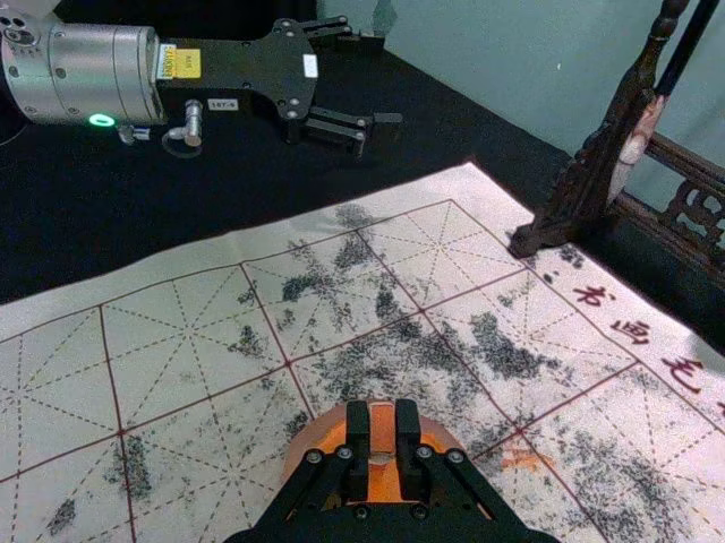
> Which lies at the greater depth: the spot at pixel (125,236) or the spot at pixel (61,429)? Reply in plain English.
Ranking the spot at pixel (125,236) and the spot at pixel (61,429) by depth, the farther comes out as the spot at pixel (125,236).
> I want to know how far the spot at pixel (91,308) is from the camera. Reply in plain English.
The spot at pixel (91,308) appears at a camera distance of 11.9in.
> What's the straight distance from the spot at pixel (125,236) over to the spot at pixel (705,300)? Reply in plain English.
The spot at pixel (125,236) and the spot at pixel (705,300) sit about 17.3in from each other.
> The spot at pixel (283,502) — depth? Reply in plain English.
The spot at pixel (283,502) lies at roughly 4.7in from the camera.
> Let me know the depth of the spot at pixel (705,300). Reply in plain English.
The distance from the camera to the spot at pixel (705,300) is 12.4in.
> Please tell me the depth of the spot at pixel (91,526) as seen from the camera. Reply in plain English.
The spot at pixel (91,526) sits 8.3in from the camera.
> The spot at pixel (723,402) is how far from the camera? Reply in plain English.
The camera is separated from the spot at pixel (723,402) by 10.2in.
